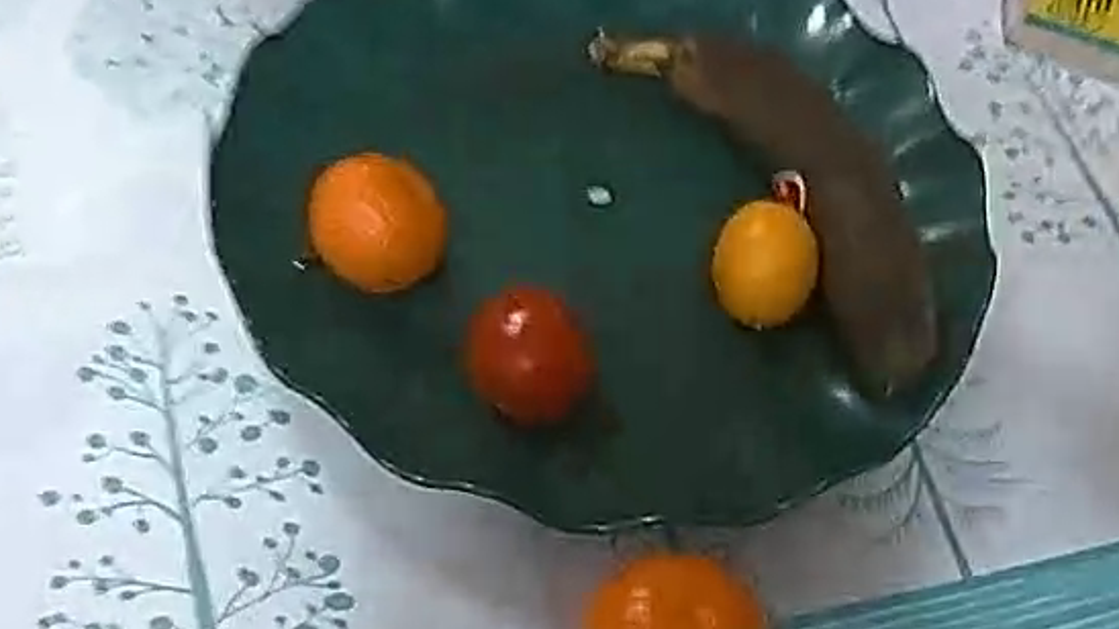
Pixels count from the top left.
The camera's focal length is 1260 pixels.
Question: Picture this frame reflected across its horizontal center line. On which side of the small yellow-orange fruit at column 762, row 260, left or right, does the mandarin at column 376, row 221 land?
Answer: Left.

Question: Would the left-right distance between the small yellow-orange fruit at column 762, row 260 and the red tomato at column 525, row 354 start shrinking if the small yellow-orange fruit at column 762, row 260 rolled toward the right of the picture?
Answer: No.

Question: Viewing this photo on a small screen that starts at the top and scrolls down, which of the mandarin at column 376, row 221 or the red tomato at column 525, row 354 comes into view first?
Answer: The mandarin.

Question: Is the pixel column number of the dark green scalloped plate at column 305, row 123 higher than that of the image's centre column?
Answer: No.

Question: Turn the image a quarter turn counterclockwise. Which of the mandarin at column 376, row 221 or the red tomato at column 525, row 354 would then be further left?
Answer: The mandarin.

